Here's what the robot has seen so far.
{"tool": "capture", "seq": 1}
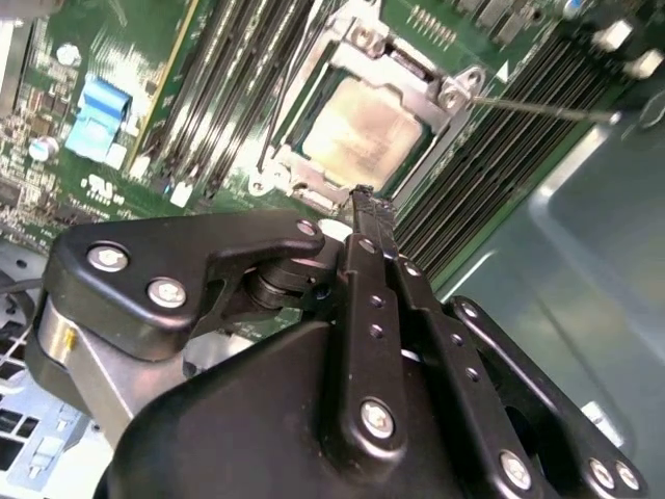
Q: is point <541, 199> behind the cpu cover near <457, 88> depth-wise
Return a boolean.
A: true
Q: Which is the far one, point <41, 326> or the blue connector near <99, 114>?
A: My answer is the blue connector near <99, 114>.
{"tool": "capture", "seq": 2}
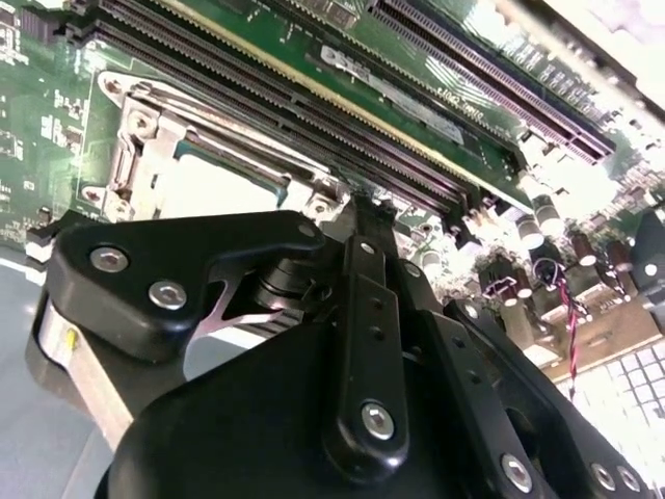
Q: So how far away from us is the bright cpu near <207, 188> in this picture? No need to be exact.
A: Close to 15 centimeters.
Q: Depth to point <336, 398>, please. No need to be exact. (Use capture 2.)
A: The camera is 6 centimeters from point <336, 398>.
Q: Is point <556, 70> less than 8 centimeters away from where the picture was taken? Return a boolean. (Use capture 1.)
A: false
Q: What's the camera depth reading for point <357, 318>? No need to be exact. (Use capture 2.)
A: It's roughly 8 centimeters from the lens.
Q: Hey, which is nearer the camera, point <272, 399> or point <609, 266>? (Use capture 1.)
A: Point <272, 399> is the nearer one.
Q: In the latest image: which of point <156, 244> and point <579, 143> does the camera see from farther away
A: point <579, 143>
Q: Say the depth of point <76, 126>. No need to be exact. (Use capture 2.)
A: Point <76, 126> sits about 15 centimeters away.
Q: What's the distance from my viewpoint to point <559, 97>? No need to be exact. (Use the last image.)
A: 12 centimeters from the camera.
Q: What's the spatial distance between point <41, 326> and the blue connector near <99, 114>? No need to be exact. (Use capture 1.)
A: About 13 centimeters.
